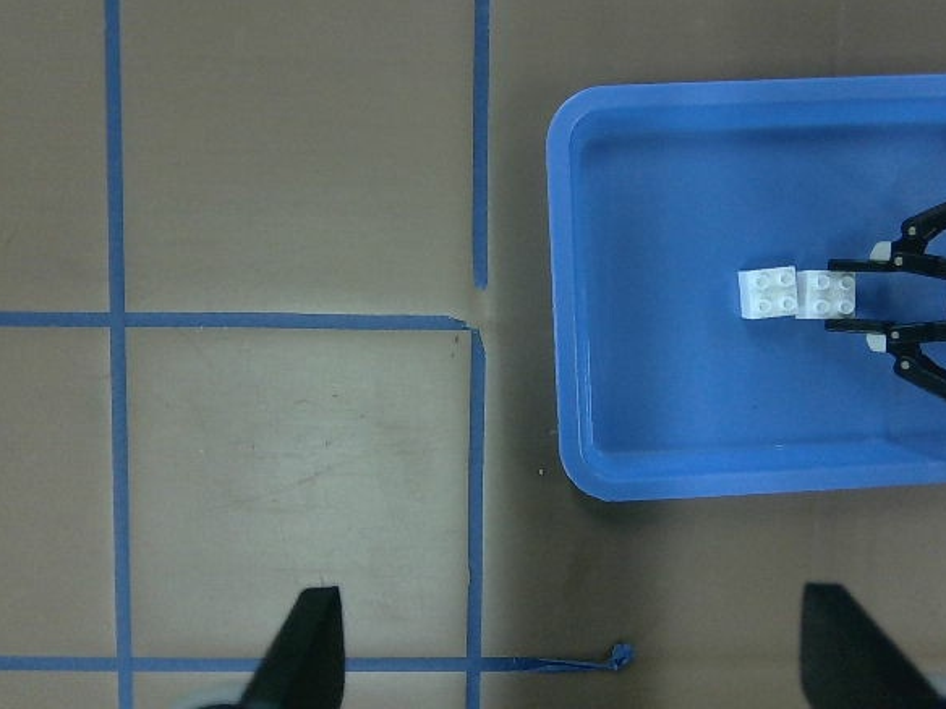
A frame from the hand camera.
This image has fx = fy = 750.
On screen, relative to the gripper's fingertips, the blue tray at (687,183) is higher.
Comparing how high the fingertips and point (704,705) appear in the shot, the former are higher.
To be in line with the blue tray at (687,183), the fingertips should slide 0.099m right.
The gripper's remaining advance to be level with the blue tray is 0.363m.
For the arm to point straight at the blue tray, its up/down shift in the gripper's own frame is 0.112m up.
